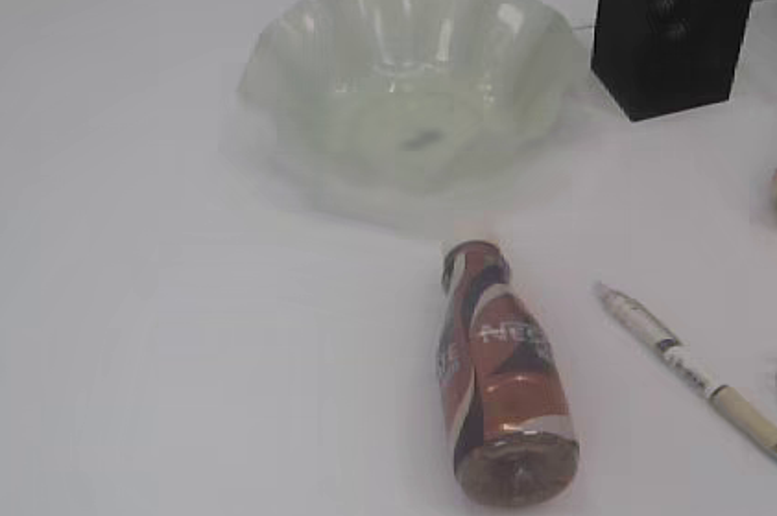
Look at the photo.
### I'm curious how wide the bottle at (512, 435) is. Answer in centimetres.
5.4

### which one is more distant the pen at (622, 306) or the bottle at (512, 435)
pen

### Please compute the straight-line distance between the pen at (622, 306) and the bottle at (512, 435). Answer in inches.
5.8

